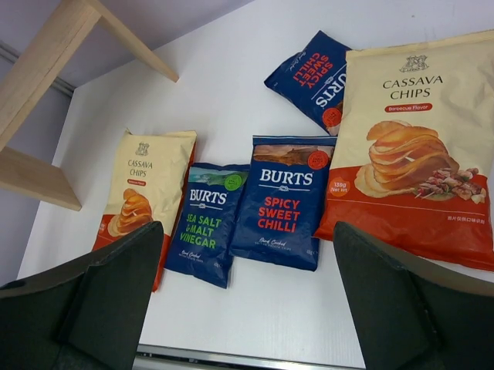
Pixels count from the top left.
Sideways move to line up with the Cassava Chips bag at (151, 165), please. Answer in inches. Left by 6.9 inches
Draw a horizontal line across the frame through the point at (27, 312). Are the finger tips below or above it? Above
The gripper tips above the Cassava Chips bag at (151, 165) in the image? No
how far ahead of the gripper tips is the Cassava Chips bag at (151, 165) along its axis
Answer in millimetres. 306 millimetres
